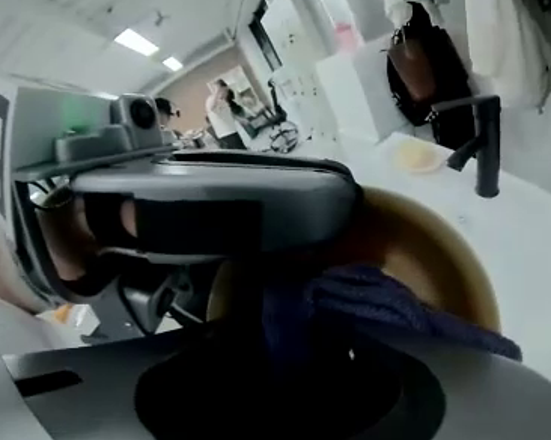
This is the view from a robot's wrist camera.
Distance from camera: which is greater, the surface at x=417, y=148 or the surface at x=172, y=89?
[A] the surface at x=172, y=89
[B] the surface at x=417, y=148
[A]
Pick the farther one: the surface at x=384, y=112 or the surface at x=115, y=193.
[A] the surface at x=384, y=112
[B] the surface at x=115, y=193
[A]
Between the surface at x=398, y=116 and the surface at x=471, y=116, which is further from where the shot was taken?
[A] the surface at x=398, y=116
[B] the surface at x=471, y=116
[A]
At what distance from the camera does the surface at x=315, y=51 appear?
[A] 215.5cm
[B] 127.5cm
[B]
What's the straight distance from the surface at x=172, y=89 over to the surface at x=471, y=116?
[A] 507.2cm
[B] 988.1cm
[C] 133.6cm
[D] 260.3cm
[A]
